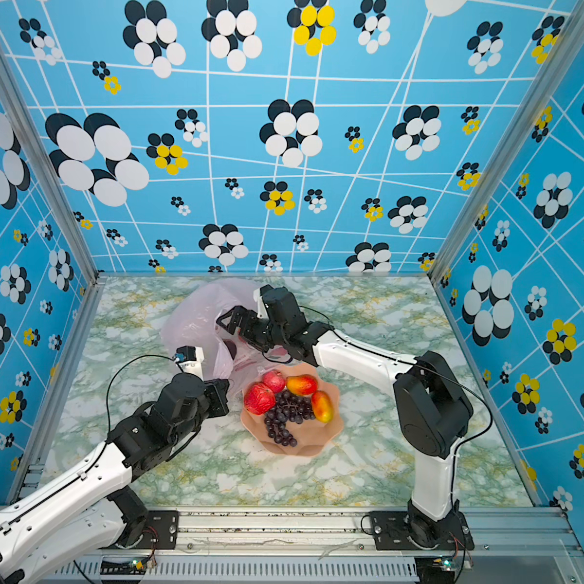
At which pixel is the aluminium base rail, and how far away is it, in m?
(264, 547), 0.737 m
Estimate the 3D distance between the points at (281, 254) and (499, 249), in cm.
61.7
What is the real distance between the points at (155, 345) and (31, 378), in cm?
32.7
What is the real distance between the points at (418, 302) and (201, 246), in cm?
72.7
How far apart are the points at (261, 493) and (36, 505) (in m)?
0.49
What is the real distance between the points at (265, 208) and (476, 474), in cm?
86.8
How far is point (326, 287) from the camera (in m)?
1.20
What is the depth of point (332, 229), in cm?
113.9
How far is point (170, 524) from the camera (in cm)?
75.7
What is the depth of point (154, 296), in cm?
117.8
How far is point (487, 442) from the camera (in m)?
0.87
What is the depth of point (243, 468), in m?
0.84
